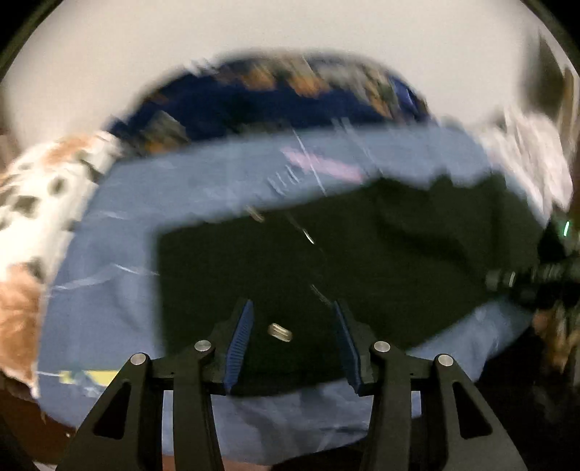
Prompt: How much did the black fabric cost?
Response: The photo cannot show that.

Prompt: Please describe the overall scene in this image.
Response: A piece of black fabric lies across a blue cloth surface, with a small shiny metallic item resting on it between two dark gripper fingers. Patterned fabrics, one dark blue and one pale with orange and dark markings, are visible around the edges. The background is blurred, and part of a hand appears at the right side.

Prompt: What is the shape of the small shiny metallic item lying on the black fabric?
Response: Roughly round or oval.

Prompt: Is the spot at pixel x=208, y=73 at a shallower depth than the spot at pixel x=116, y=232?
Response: no

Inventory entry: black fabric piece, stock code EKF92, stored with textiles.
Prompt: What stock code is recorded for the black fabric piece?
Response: EKF92

